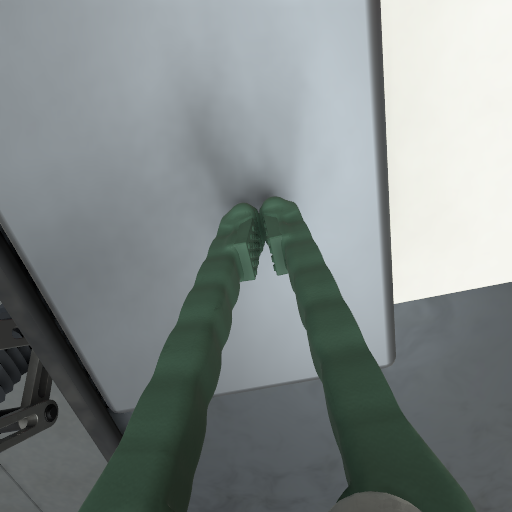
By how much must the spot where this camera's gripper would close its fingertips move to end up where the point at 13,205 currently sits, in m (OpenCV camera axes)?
(-0.134, -0.012, 0.013)

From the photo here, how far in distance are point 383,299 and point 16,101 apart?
0.738 feet

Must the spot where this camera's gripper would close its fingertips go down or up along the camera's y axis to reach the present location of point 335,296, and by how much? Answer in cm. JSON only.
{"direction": "down", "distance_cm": 2.7}

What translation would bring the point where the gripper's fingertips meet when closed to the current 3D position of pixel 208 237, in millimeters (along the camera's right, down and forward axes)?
(-30, 5, 24)

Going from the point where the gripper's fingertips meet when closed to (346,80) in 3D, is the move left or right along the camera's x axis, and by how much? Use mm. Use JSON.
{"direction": "right", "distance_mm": 39}

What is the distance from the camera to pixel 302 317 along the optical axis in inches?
4.12

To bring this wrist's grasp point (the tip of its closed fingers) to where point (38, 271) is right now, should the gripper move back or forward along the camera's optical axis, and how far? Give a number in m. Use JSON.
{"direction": "forward", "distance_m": 0.031}

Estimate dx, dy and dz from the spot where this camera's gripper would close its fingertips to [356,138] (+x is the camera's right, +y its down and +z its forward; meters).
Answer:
(0.047, -0.044, 0.001)

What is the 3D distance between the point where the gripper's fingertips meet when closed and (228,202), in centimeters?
2.7

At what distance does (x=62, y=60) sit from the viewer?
0.156 m

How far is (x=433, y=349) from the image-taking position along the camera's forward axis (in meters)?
0.408

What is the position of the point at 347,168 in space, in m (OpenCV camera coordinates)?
(0.048, -0.046, 0.180)

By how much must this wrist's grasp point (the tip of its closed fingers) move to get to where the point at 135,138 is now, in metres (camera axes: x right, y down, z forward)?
(-0.063, -0.043, -0.001)

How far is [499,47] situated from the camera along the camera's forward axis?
25.7 centimetres

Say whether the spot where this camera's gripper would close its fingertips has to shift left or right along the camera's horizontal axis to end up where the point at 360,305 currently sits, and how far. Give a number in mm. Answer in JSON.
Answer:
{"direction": "right", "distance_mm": 63}

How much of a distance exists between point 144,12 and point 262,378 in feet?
0.728

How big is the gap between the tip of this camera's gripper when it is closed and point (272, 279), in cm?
4.8

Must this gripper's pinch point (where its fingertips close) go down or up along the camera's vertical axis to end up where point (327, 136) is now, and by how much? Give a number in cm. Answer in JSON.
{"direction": "up", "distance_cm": 4.4}

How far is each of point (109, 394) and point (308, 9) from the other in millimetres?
264

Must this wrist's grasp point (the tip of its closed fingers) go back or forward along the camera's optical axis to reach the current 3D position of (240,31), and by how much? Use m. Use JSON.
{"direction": "back", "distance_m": 0.020}
